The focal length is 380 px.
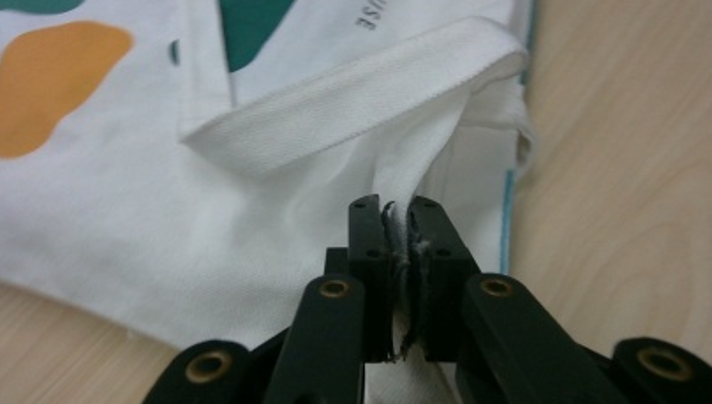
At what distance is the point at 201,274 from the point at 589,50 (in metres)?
0.211

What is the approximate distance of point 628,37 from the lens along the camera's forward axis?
0.606ft

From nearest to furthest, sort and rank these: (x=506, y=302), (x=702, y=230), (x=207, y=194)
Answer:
(x=506, y=302) < (x=702, y=230) < (x=207, y=194)

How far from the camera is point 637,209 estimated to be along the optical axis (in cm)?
14.0

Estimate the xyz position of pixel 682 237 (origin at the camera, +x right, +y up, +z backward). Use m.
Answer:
(0.114, -0.012, -0.131)

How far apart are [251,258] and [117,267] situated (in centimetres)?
6.4

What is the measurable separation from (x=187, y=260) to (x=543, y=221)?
147mm

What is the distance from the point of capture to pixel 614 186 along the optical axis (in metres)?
0.147

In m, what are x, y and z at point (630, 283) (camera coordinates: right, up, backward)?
(0.093, -0.028, -0.128)

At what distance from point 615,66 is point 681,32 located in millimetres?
36

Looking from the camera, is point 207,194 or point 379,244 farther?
point 207,194

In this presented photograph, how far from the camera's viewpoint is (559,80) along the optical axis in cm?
18.1

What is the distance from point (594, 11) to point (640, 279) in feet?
0.492

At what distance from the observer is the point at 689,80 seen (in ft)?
0.535

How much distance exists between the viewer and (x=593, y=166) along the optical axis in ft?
0.503

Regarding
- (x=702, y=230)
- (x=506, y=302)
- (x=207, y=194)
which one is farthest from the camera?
(x=207, y=194)

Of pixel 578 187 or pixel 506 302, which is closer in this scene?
pixel 506 302

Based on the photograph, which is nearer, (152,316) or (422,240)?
(422,240)

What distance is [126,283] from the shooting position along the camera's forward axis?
169 millimetres

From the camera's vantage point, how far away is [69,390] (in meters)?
0.165

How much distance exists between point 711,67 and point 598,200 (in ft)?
0.284

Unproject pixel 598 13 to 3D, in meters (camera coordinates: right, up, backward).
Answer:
(0.128, 0.100, -0.198)

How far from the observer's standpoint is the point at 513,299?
0.067 m
